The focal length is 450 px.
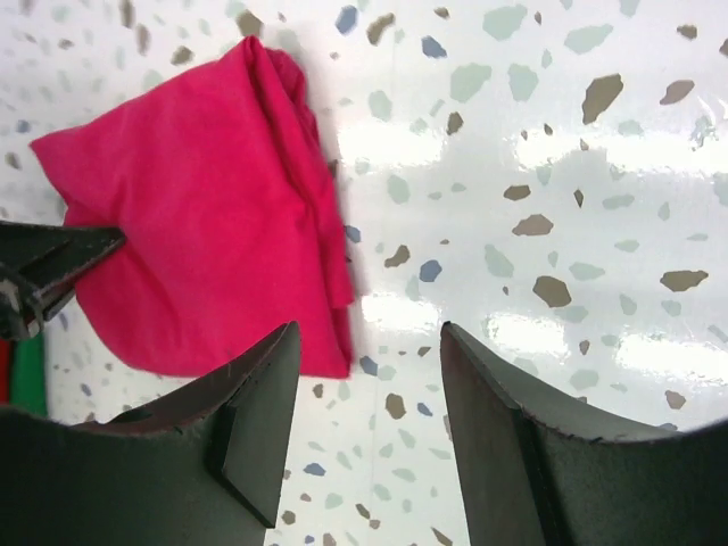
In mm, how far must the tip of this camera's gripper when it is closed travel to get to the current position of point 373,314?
149

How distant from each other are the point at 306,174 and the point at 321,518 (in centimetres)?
27.0

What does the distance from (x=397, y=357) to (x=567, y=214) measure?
0.137 meters

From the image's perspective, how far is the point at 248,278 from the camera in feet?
0.981

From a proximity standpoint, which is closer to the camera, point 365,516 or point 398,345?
point 398,345

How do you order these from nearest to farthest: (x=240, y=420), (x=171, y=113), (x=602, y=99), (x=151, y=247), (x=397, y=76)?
(x=240, y=420) < (x=602, y=99) < (x=397, y=76) < (x=171, y=113) < (x=151, y=247)

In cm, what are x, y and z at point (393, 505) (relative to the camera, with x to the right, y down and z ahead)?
(1.5, 16.5, 32.6)

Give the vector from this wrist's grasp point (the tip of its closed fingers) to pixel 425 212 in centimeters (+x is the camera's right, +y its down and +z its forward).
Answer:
(3.3, -5.9, 11.9)

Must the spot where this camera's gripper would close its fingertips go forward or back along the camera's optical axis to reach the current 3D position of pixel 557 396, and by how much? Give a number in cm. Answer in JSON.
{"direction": "back", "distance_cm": 6.0}

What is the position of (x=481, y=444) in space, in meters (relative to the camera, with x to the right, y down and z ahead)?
(0.024, 0.036, 0.098)

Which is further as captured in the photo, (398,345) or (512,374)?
(398,345)

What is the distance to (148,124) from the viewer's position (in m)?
0.304

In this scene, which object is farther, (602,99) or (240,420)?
(602,99)

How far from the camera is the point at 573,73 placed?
0.730 feet

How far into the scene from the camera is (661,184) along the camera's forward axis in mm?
218

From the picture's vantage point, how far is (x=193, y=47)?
309 millimetres

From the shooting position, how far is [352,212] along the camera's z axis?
288 millimetres

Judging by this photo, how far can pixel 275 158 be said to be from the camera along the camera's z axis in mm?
269

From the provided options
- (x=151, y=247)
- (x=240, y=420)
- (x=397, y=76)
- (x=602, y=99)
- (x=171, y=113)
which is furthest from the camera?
(x=151, y=247)

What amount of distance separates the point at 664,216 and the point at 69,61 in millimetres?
442

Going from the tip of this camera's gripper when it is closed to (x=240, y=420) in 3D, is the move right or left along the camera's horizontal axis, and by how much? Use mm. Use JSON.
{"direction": "left", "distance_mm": 23}

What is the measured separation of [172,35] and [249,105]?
11.1 cm

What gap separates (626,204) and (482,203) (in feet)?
0.238

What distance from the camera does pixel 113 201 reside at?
32.6 cm

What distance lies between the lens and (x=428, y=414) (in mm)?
298

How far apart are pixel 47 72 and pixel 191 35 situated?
0.162m

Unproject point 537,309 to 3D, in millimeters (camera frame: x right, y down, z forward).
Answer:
(94, 17, 255)
